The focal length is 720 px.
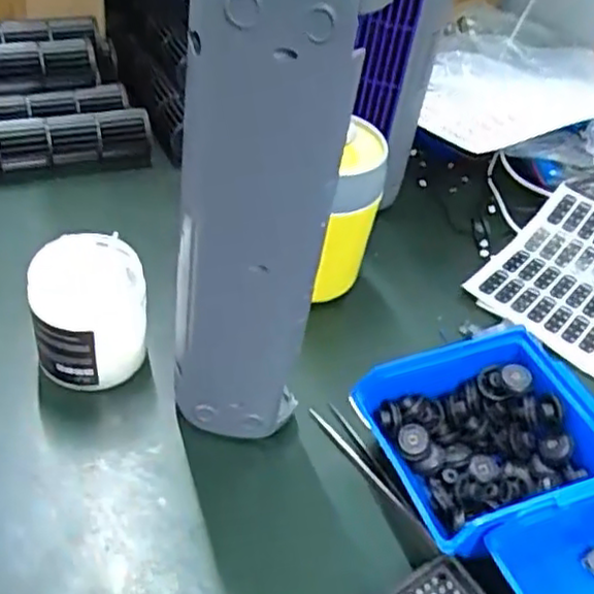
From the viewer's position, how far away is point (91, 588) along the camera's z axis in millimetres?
403

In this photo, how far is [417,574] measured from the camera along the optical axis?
41.5 cm

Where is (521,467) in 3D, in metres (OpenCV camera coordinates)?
(0.146, 0.111, 0.480)

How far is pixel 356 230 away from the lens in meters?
0.550

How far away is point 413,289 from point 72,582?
35.6 cm

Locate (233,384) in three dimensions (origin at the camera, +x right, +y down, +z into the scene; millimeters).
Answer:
(-41, 56, 466)

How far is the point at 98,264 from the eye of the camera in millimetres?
498

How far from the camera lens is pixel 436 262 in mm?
659

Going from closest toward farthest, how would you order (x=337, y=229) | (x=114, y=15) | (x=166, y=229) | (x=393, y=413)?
1. (x=393, y=413)
2. (x=337, y=229)
3. (x=166, y=229)
4. (x=114, y=15)

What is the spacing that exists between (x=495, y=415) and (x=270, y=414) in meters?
0.154

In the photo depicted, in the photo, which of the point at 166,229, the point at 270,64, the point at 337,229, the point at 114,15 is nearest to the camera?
the point at 270,64

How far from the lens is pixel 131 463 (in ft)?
1.553

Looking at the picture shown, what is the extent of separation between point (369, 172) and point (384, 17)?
0.389 ft

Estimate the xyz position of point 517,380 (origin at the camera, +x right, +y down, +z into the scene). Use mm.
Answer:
(149, 56, 496)

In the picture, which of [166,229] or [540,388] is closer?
[540,388]

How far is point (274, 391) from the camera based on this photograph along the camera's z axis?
1.528 ft

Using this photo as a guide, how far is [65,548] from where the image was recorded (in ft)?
1.380

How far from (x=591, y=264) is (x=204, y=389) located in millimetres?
391

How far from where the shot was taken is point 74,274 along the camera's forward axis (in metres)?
0.489

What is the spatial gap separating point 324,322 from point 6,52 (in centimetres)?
39.8

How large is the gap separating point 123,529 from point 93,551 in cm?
2.2

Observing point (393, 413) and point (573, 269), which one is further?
point (573, 269)

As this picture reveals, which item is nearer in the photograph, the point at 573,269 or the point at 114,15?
the point at 573,269
